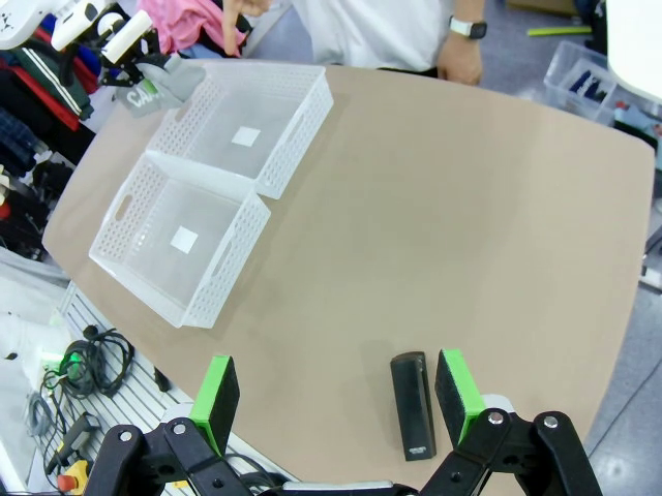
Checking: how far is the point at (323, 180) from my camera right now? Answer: That's 53.8 centimeters.
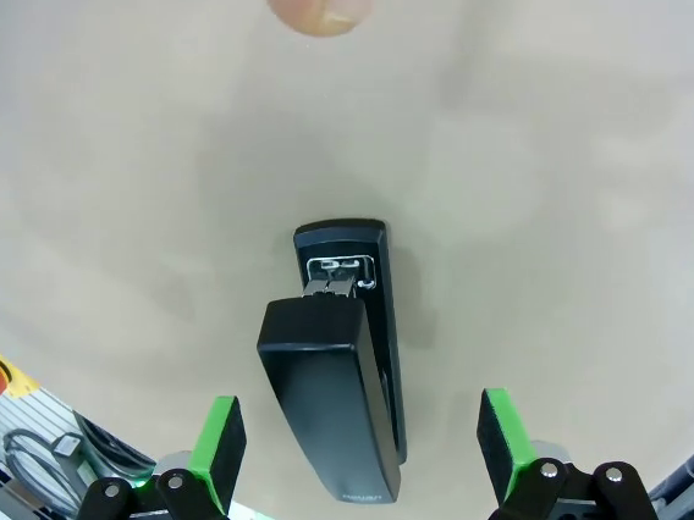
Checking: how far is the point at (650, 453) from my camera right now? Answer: That's 18.0 centimeters.
